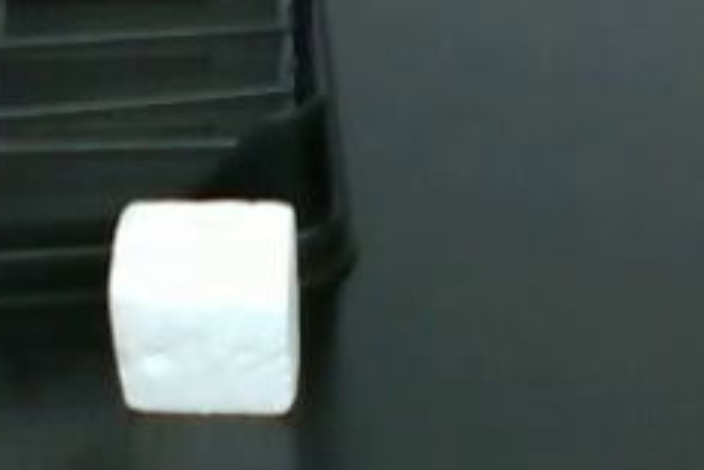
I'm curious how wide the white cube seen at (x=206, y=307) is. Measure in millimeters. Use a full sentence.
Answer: The white cube seen at (x=206, y=307) is approximately 38 millimeters in width.
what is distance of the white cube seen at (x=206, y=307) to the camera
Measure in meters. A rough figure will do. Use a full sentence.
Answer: The range from the camera to the white cube seen at (x=206, y=307) is 0.37 meters.
